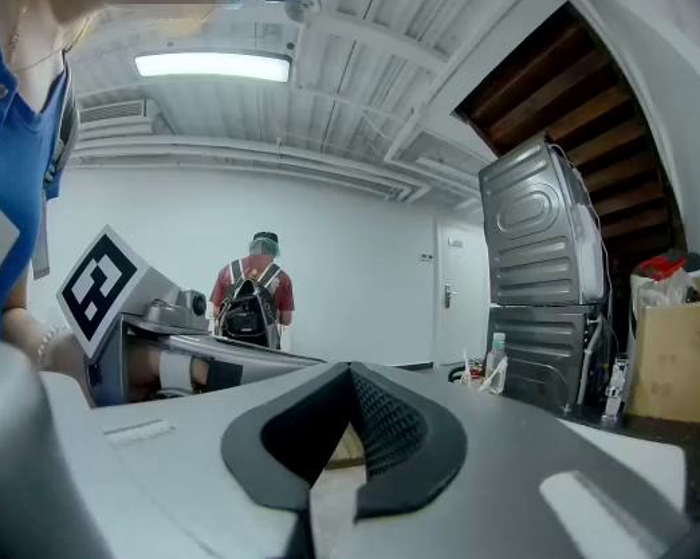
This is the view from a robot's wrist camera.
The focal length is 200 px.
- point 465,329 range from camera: 2.73 metres
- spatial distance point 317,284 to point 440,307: 1.67 metres
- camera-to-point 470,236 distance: 2.90 metres
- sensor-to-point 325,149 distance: 2.11 metres
